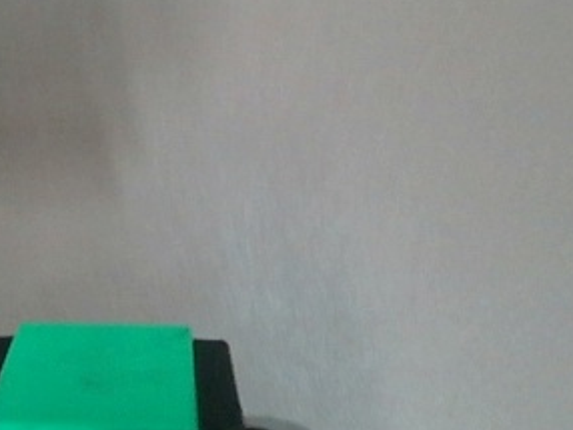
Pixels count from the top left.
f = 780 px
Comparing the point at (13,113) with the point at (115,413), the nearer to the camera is the point at (115,413).
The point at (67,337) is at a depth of 14.7 cm.
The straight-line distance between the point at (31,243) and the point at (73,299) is 2.2 cm.
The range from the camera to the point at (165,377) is 13.9 cm.
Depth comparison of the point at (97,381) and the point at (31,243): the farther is the point at (31,243).
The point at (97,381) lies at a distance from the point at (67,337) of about 1.6 cm.
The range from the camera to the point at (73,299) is 23.6 cm.
